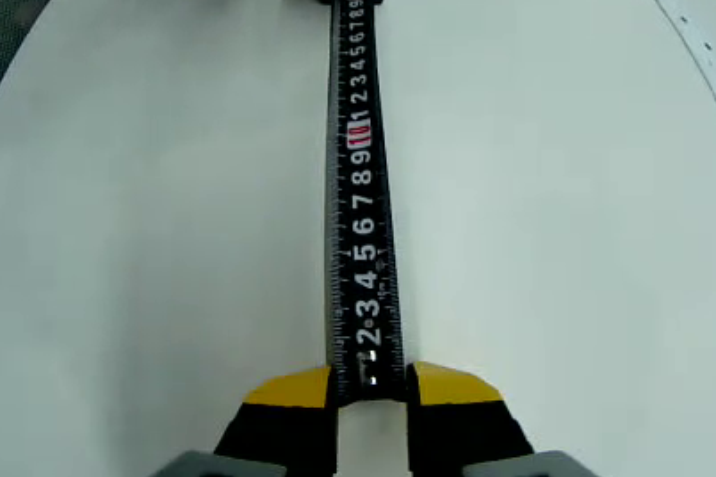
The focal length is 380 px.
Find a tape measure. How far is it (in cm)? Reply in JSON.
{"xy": [367, 362], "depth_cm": 11.4}
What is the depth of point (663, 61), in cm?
21.6
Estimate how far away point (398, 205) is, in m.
0.158
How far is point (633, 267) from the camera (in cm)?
15.0
